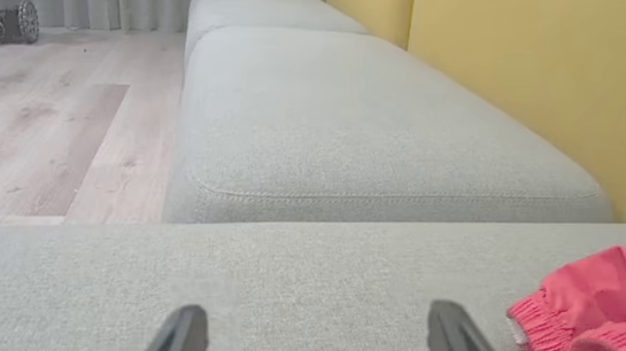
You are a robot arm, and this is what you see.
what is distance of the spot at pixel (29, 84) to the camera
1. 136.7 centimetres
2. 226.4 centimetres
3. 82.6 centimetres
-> 2. 226.4 centimetres
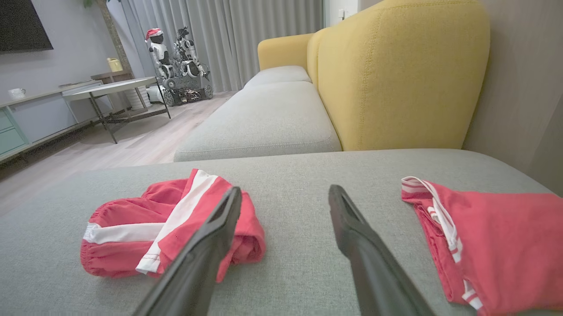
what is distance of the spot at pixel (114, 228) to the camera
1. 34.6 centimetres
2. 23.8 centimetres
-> 2. 23.8 centimetres
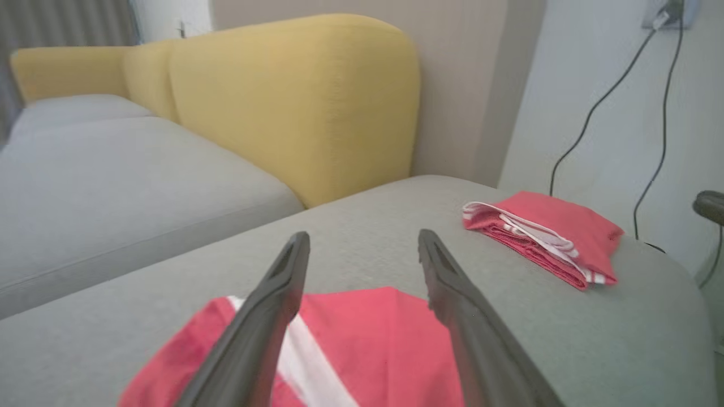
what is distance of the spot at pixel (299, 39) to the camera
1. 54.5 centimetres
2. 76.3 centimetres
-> 1. 54.5 centimetres
